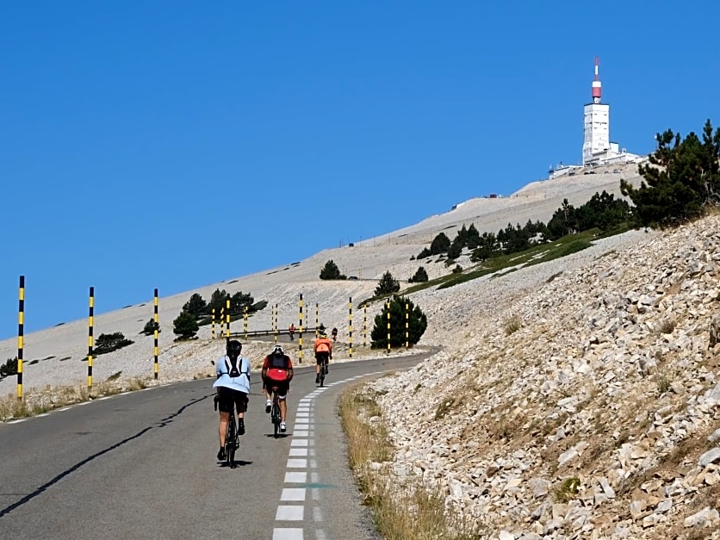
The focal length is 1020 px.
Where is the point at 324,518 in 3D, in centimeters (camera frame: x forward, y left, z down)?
(1053, 37, 256)

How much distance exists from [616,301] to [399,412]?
7108mm

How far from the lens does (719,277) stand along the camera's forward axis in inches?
590

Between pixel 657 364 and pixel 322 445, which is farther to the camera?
pixel 322 445

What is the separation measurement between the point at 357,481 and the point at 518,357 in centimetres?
629

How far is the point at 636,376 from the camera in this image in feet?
42.3

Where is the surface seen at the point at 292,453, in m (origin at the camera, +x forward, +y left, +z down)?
(16.08, 1.07, 2.89)

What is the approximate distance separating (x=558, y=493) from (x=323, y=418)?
1233 cm

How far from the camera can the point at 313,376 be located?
127ft

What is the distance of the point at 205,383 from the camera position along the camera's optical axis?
35.2m

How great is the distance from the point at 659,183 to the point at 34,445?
114ft

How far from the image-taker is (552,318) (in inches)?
806

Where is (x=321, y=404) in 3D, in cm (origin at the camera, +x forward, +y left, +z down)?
(2615, 98, 345)

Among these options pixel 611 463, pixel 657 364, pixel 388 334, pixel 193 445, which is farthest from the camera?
pixel 388 334

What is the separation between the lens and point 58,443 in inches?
659

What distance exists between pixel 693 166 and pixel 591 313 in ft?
91.1

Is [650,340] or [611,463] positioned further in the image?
[650,340]

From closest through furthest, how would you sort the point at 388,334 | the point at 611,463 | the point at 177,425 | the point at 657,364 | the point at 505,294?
the point at 611,463 → the point at 657,364 → the point at 177,425 → the point at 388,334 → the point at 505,294

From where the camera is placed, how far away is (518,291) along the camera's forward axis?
238ft

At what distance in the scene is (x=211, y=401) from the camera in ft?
87.4

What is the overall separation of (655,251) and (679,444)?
1106 centimetres

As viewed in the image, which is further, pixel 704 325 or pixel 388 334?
pixel 388 334

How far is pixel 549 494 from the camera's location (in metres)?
10.8
